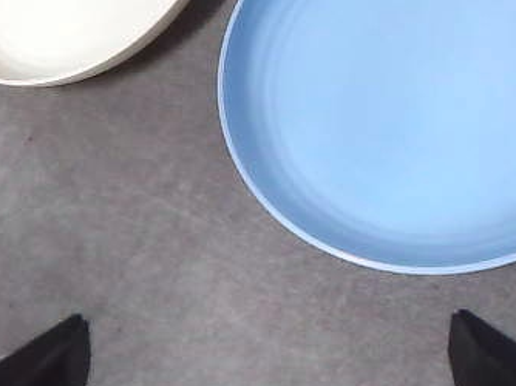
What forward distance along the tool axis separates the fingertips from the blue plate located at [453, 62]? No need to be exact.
approx. 9 inches
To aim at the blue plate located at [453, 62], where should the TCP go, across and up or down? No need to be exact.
right 3 inches, up 0 inches
